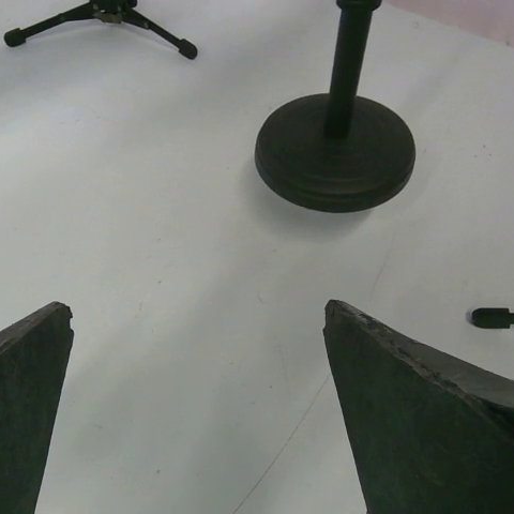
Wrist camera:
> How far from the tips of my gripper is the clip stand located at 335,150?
209 mm
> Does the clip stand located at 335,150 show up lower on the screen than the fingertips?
no
